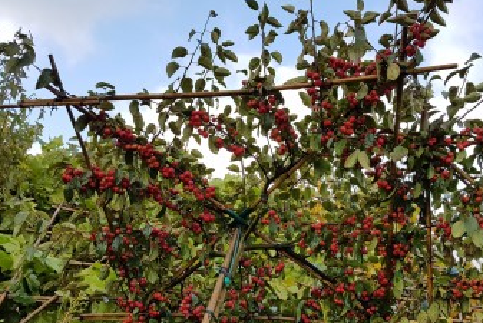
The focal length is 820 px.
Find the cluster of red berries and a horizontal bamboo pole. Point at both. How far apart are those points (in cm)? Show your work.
Cluster of red berries: at (96, 180), depth ≈ 287.9 cm
Horizontal bamboo pole: at (204, 94), depth ≈ 269.6 cm
Gap across the image ≈ 48.5 cm
Depth gap = 287.9 − 269.6 = 18.3 cm
Straight-line distance = √(gap across the image² + depth gap²) = √(48.5² + 18.3²) = 51.8 cm
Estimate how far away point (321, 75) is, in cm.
270.4
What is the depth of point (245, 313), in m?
3.112
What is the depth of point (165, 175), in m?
2.899
